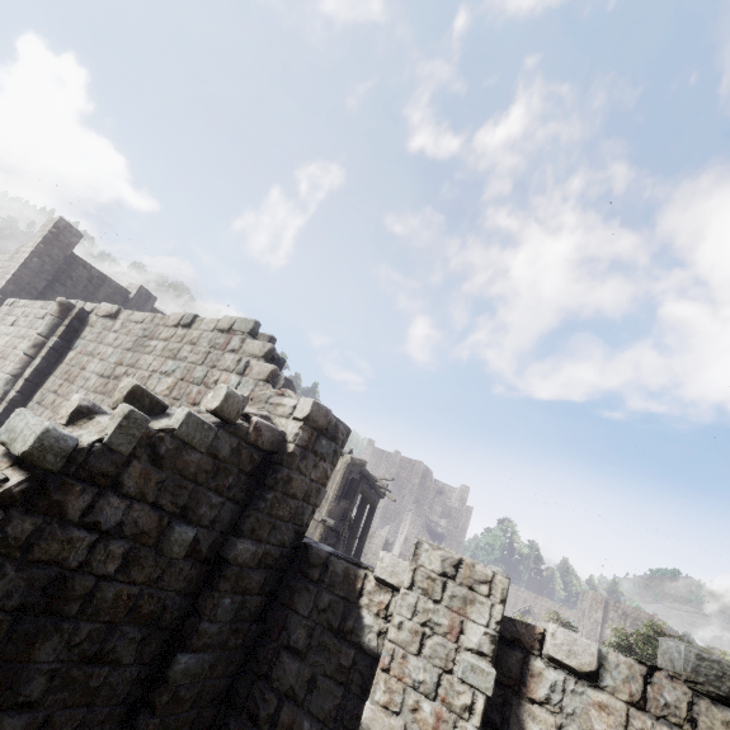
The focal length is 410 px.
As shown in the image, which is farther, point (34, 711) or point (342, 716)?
point (342, 716)

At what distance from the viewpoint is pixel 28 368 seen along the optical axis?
11141 millimetres

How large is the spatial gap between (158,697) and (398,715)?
293 cm

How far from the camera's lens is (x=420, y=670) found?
510 centimetres

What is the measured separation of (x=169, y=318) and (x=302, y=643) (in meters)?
7.74

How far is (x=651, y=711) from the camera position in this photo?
486 centimetres

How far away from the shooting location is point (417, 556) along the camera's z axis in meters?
5.71

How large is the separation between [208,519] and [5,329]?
48.5ft

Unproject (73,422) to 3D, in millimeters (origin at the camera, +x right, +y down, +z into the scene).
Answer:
(-3185, 629, 4287)

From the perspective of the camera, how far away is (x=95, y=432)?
4.17m

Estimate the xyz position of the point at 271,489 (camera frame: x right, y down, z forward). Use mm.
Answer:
(-1381, 1820, 5848)

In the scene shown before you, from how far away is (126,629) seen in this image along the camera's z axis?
457cm

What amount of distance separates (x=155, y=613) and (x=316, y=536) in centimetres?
1142

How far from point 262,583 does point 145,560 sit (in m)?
1.88

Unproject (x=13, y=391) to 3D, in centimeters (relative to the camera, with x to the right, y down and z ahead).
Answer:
(-973, 76, 1082)

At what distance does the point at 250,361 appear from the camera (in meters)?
7.91

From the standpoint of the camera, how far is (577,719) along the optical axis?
4943mm

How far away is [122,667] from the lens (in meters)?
4.59

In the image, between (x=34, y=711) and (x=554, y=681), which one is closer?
(x=34, y=711)

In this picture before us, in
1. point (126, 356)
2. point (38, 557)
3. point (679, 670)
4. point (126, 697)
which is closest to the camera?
point (38, 557)

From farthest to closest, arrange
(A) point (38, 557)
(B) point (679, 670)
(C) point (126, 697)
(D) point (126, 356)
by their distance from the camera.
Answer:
1. (D) point (126, 356)
2. (B) point (679, 670)
3. (C) point (126, 697)
4. (A) point (38, 557)

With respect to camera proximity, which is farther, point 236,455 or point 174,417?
point 236,455

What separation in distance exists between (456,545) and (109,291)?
62.9 meters
